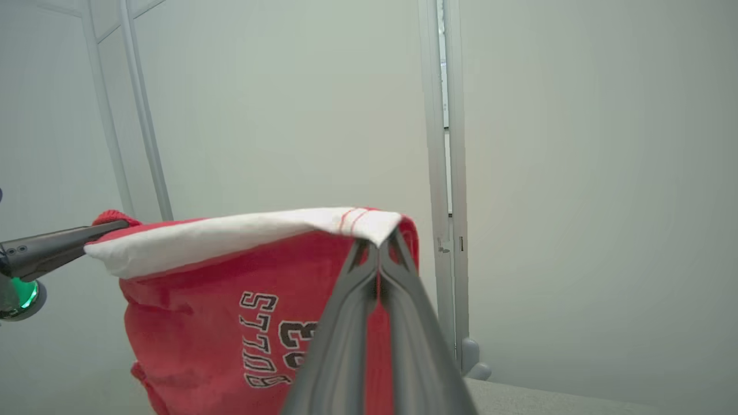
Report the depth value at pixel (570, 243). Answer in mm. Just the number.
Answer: 505
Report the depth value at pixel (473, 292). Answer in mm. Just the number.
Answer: 593
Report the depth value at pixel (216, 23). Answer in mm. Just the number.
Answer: 699
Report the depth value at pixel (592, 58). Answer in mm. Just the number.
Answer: 434
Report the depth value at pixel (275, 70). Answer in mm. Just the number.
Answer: 660
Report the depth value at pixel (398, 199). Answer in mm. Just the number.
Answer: 613
